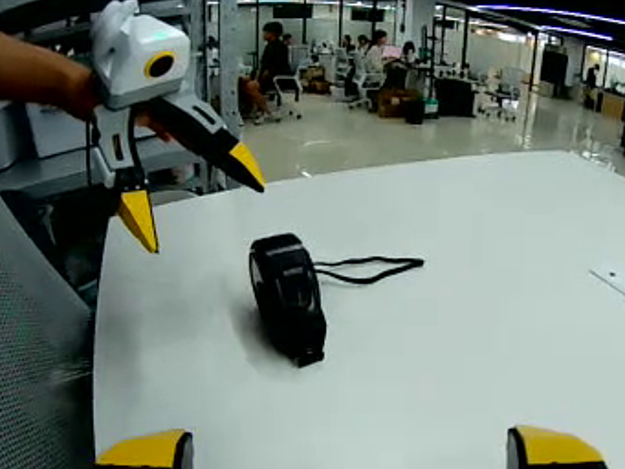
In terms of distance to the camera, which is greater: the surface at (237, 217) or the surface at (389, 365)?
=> The surface at (237, 217)
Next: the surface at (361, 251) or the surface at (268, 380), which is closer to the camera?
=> The surface at (268, 380)
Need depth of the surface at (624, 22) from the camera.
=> 385.4 centimeters
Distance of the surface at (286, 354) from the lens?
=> 31.3 centimeters
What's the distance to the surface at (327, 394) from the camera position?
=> 27.8 centimeters
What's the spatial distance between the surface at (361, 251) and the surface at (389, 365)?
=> 18.3 centimeters
